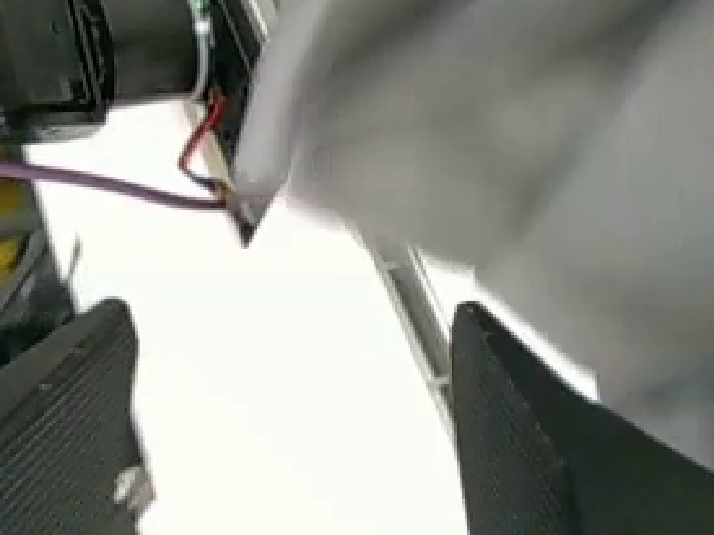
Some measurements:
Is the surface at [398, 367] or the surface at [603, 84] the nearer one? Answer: The surface at [603, 84].
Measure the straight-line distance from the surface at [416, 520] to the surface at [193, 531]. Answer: 15.2 in.
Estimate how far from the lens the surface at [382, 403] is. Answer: 17.5 in.
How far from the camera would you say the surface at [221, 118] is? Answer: 20.4 in.
